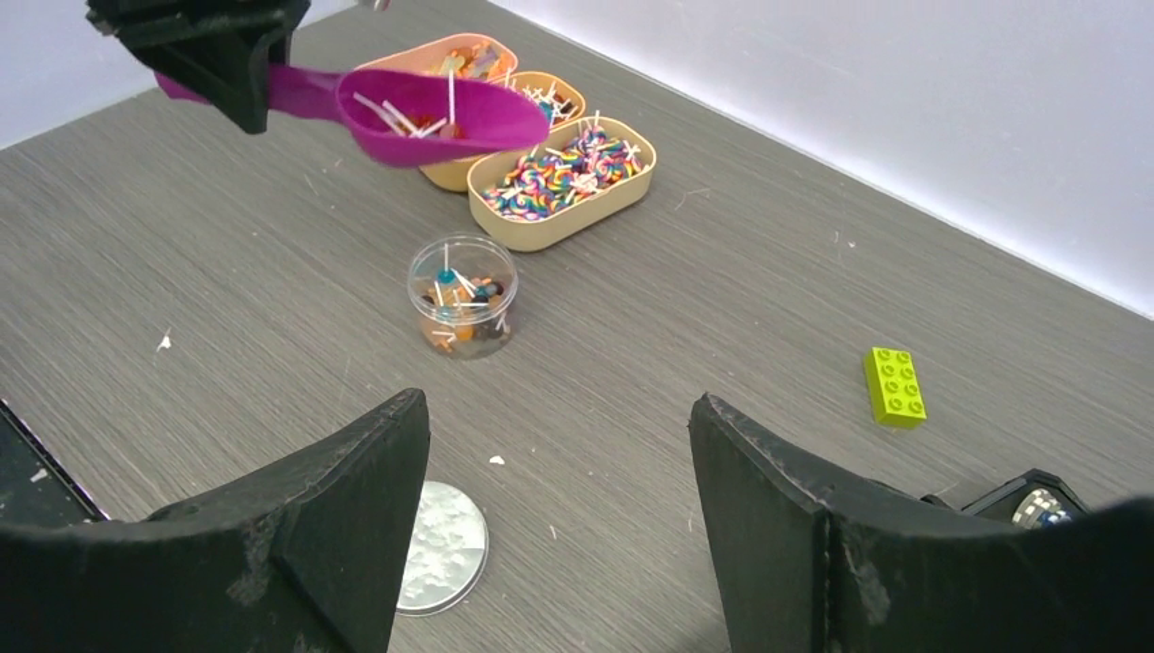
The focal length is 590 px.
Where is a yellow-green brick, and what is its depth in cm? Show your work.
Pixel: (892, 377)
Opposite edges: (882, 348), (903, 427)
Size in the image = sqrt((903 - 882)**2 + (427 - 348)**2) = 82 px
True size ~ 6.6 cm
Depth = focal length * true size / size in the image = 590 * 6.6 / 82 = 47.5 cm
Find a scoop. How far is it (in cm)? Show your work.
Pixel: (502, 123)
Opposite edges: (269, 105), (546, 135)
Size in the image = sqrt((546 - 269)**2 + (135 - 105)**2) = 279 px
True size ~ 16.3 cm
Depth = focal length * true size / size in the image = 590 * 16.3 / 279 = 34.5 cm
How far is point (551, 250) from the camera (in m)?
0.553
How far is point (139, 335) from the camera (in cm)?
45.9
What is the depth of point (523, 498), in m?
0.409
